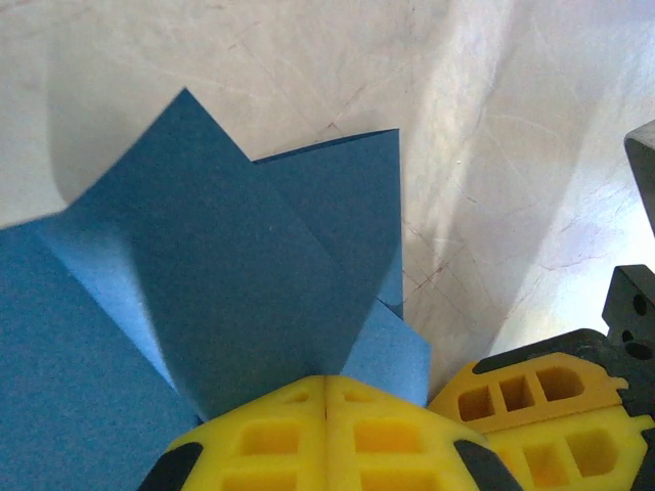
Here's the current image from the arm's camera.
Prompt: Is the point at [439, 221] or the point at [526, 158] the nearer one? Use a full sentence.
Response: In the comparison between the point at [439, 221] and the point at [526, 158], the closer to the camera is the point at [439, 221].

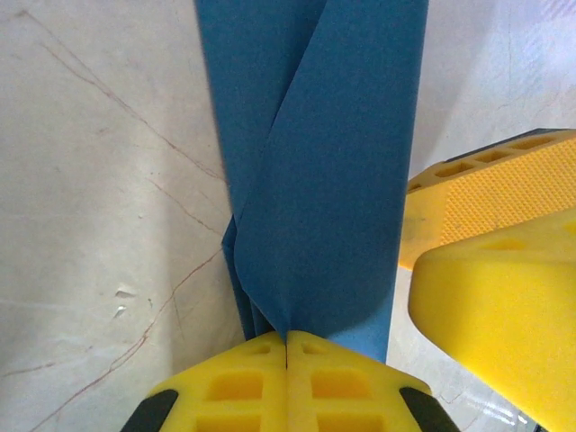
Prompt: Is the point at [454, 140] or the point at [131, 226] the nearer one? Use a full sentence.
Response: In the comparison between the point at [454, 140] and the point at [131, 226], the closer to the camera is the point at [131, 226].

